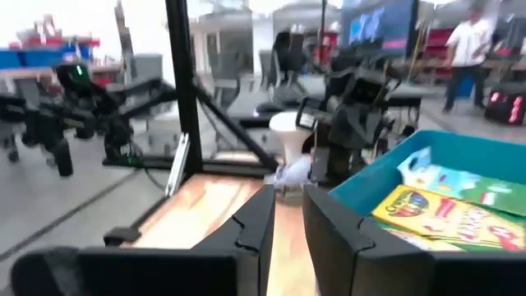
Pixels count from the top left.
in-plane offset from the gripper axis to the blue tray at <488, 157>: Right 23.1cm, down 5.2cm.
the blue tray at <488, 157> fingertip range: 28.9cm.
